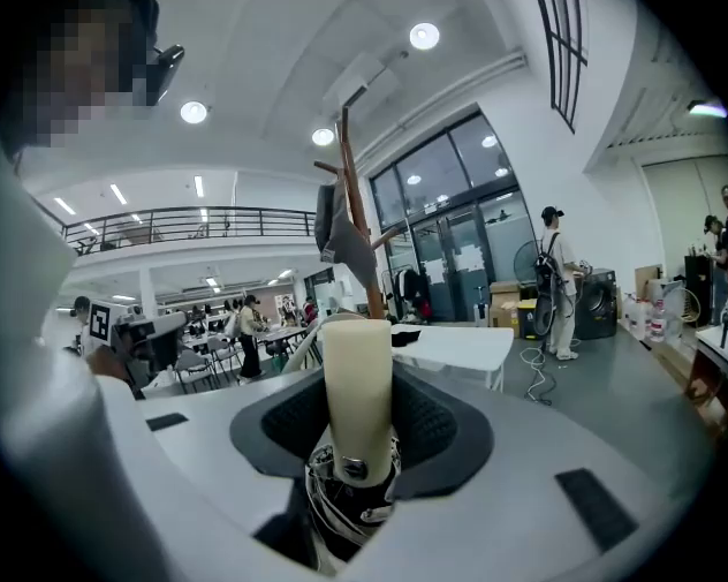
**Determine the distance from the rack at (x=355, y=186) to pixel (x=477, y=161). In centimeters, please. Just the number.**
408

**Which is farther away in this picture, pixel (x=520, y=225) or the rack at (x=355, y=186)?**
pixel (x=520, y=225)

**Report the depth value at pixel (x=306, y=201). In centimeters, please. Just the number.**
497

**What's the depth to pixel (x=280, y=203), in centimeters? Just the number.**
445

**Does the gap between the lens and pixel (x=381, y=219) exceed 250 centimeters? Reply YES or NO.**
YES

